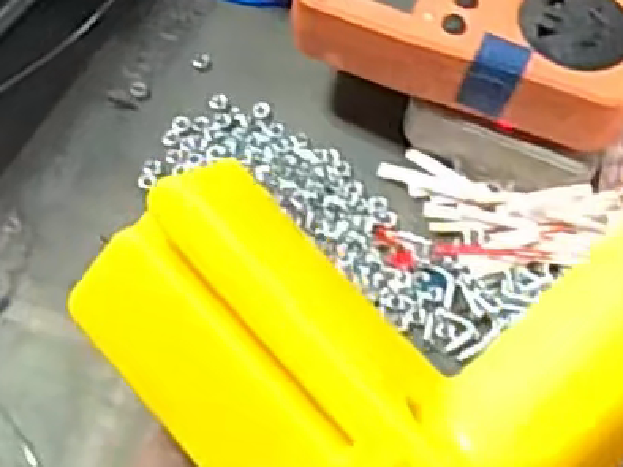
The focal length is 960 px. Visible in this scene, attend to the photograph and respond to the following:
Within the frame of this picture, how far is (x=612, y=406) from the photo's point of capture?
0.17 m

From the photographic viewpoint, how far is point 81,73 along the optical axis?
400 mm

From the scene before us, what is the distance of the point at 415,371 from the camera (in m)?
0.20

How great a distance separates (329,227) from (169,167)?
0.07 meters

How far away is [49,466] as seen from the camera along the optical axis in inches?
12.25

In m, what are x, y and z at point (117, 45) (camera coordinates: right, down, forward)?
(-0.084, -0.081, 0.412)

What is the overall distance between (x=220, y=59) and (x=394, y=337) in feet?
0.78

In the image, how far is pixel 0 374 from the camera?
330 mm

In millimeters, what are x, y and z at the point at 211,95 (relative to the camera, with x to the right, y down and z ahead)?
(-42, -57, 398)

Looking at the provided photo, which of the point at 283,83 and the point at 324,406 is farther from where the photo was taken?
the point at 283,83

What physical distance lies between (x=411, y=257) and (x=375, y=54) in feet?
0.25

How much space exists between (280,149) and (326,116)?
0.03 m

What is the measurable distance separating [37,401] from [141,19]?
0.587ft

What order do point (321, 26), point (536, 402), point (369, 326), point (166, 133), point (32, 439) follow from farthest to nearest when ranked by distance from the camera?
point (166, 133) > point (321, 26) > point (32, 439) > point (369, 326) > point (536, 402)

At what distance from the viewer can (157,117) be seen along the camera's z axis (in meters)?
0.39

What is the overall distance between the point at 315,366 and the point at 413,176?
20.3 cm

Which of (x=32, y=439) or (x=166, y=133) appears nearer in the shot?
(x=32, y=439)

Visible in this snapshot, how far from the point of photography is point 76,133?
1.254 feet

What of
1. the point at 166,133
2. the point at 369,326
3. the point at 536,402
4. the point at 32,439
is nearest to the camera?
the point at 536,402

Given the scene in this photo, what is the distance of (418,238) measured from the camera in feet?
1.20

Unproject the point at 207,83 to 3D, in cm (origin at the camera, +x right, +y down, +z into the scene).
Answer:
(-4.4, -6.4, 40.3)

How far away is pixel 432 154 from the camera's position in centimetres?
38.6
